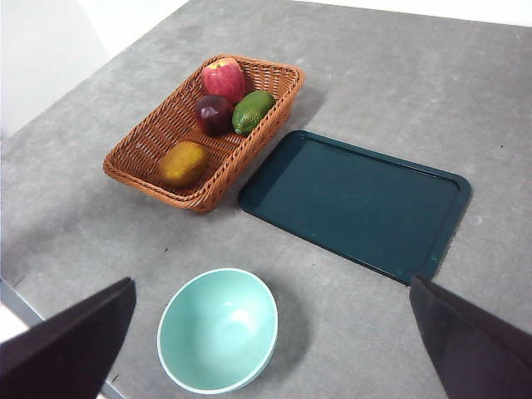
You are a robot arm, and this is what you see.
A snug case is made for the dark teal plate at (386, 212) and another for the green fruit at (252, 108). Which case should the gripper reach for to store the dark teal plate at (386, 212), the bigger box or the smaller box? Return JSON. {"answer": "the bigger box"}
Scanned at equal distance, which of the basket at (131, 164) or the green fruit at (252, 108) would fill fewer pixels of a time-of-flight sensor's image? Return JSON. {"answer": "the green fruit"}
Would the part of the dark teal plate at (386, 212) be in the half of this photo touching the neighbouring image if the neighbour went on the right? Return JSON. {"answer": "yes"}
